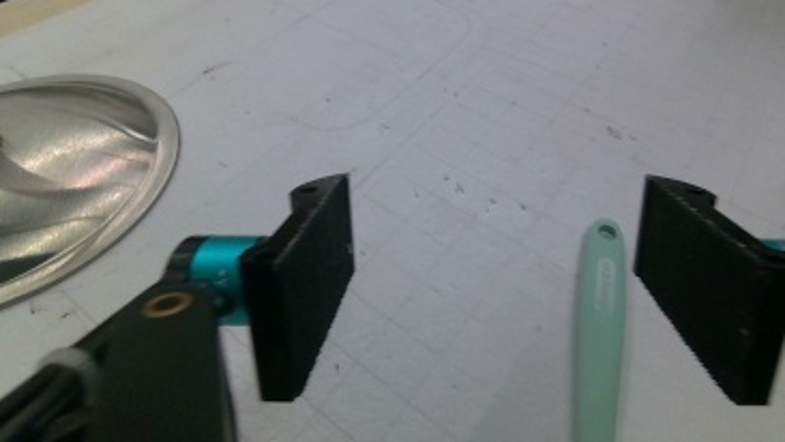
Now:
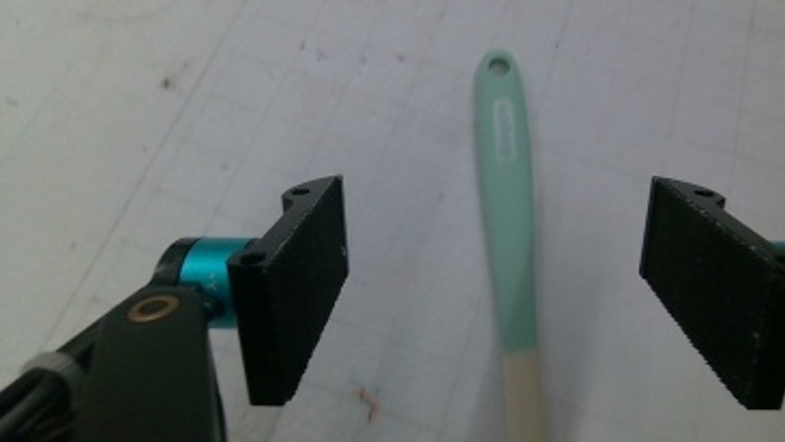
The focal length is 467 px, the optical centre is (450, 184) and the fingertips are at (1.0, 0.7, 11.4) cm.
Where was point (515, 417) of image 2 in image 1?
out of view
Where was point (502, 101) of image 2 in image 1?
[607, 261]
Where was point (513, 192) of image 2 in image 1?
[606, 341]
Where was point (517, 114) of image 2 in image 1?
[618, 275]
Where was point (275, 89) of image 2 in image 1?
[417, 204]
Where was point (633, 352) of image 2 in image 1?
out of view
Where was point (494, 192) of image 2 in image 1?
[588, 336]
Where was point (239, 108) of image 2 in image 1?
[385, 211]
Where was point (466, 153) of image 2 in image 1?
[566, 297]
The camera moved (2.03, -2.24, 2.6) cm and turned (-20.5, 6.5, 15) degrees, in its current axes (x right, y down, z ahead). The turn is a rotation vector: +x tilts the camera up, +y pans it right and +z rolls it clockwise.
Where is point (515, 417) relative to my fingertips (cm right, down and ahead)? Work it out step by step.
In image 1: out of view, so can't triangulate
Estimated depth ~ 13.6 cm
Right of the camera = (x - centre x) * depth / focal length = (515 - 450) * 13.6 / 467 = 1.9 cm
Down from the camera = (y - centre y) * depth / focal length = (417 - 184) * 13.6 / 467 = 6.8 cm
Offset = (right, down, depth) - fingertips = (1.9, 6.8, 13.6) - (1.0, 0.7, 11.4) = (0.9, 6.1, 2.2) cm
Would the fingertips close on that exact spot? no
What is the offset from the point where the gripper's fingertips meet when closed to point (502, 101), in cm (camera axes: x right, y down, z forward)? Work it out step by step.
In image 1: (607, 261)
Lens distortion: small
Without the rotation = (607, 261) rotated by (20.5, -6.5, -15) degrees = (545, 58)
Shift in x = 545 - 502 = 43 px
Pixels from centre = 545 - 450 = 95 px
Depth = (focal length * move right - pixels from centre * move ahead) / shift = (467 * 2.03 - 95 * 2.6) / 43 = (948.01 - 247) / 43 = 701.01 / 43 = 16.3 cm
Right of the camera = (x - centre x) * depth / focal length = (502 - 450) * 16.3 / 467 = 1.8 cm
Down from the camera = (y - centre y) * depth / focal length = (101 - 184) * 16.3 / 467 = -2.9 cm
Offset = (right, down, depth) - fingertips = (1.8, -2.9, 16.3) - (1.0, 0.7, 11.4) = (0.8, -3.6, 4.9) cm
Would the fingertips close on that exact spot? no
